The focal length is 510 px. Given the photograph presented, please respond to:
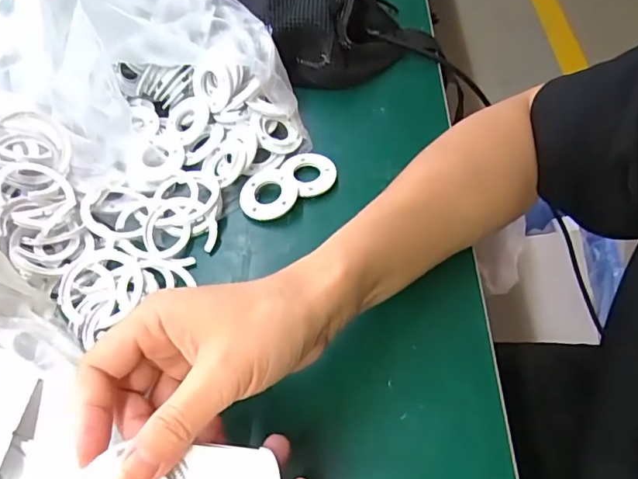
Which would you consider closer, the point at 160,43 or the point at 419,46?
the point at 160,43

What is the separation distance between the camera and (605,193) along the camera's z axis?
318mm

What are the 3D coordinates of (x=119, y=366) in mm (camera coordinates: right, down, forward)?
(-92, 58, 233)

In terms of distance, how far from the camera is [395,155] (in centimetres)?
42.5

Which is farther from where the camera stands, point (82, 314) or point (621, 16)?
point (621, 16)

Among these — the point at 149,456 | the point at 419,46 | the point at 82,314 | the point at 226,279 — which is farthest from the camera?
the point at 419,46

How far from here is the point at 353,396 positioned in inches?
11.62

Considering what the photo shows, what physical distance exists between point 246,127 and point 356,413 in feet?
0.792

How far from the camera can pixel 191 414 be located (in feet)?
0.697

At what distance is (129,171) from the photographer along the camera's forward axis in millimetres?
408

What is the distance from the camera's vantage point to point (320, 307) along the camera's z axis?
9.55 inches

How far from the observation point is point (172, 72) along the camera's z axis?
0.442 m

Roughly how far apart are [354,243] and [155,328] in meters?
0.107

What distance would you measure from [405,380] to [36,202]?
27.1 centimetres

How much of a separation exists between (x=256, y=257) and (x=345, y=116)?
16.8 cm

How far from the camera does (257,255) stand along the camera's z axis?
1.196ft

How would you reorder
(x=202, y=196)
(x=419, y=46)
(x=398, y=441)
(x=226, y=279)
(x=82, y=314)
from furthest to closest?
1. (x=419, y=46)
2. (x=202, y=196)
3. (x=226, y=279)
4. (x=82, y=314)
5. (x=398, y=441)

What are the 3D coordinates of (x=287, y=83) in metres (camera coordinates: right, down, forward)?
(-0.027, -0.130, 0.422)

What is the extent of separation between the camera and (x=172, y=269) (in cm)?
35.0

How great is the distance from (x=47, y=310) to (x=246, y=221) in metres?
0.145

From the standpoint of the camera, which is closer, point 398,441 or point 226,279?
point 398,441

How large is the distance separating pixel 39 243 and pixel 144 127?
147 millimetres

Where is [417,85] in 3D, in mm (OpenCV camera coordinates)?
(93, -148, 485)
